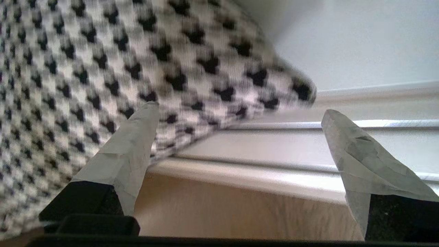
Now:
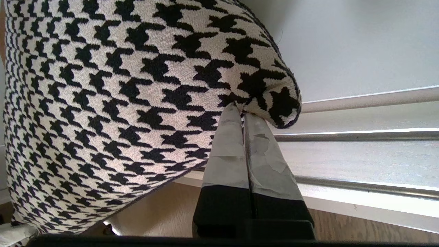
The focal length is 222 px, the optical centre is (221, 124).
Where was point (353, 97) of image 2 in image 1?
[320, 95]
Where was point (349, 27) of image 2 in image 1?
[319, 36]
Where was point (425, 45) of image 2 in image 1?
[374, 55]
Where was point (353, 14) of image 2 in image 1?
[323, 26]
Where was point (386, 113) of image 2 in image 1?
[345, 110]
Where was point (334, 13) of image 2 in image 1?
[308, 23]
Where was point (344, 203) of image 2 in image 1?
[309, 186]
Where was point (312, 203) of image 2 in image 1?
[282, 188]
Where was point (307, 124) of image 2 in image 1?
[281, 117]
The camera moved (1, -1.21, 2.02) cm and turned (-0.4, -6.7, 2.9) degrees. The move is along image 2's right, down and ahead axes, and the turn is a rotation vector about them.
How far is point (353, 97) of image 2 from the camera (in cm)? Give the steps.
Same point in image 1: (320, 95)
Lens distortion: small
Without the rotation = (320, 95) rotated by (0.4, 6.7, -2.9) degrees = (351, 86)
Shift in y = 86 - 97 = -11 px
Pixels from centre = 86 - 124 = -38 px
Depth = (focal length × move down - pixels from centre × move ahead) / shift = (222 × (-1.21) - (-38) × 2.02) / (-11) = (-268.62 - (-76.76)) / (-11) = -191.86 / (-11) = 17.4 cm
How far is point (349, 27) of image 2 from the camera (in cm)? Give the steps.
Same point in image 1: (319, 36)
Lens distortion: small
Without the rotation = (319, 36) rotated by (0.4, 6.7, -2.9) degrees = (347, 23)
Shift in y = 23 - 27 = -4 px, too small to triangulate
Estimated depth ≈ 15.0 cm
